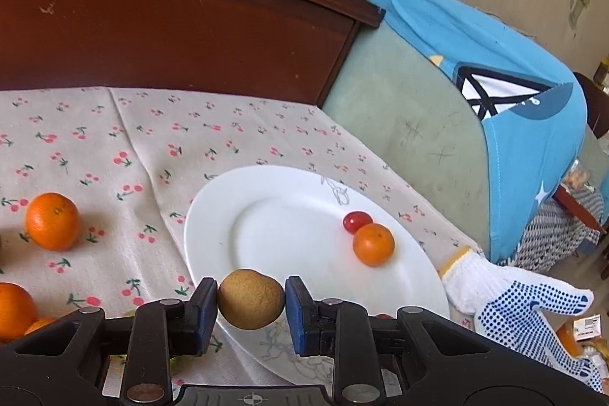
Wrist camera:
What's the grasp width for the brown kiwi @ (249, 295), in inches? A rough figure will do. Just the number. 1
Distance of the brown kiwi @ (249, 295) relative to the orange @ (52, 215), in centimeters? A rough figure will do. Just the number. 12
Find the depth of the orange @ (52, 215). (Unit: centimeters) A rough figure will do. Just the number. 18
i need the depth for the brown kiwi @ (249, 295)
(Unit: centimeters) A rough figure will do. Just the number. 14
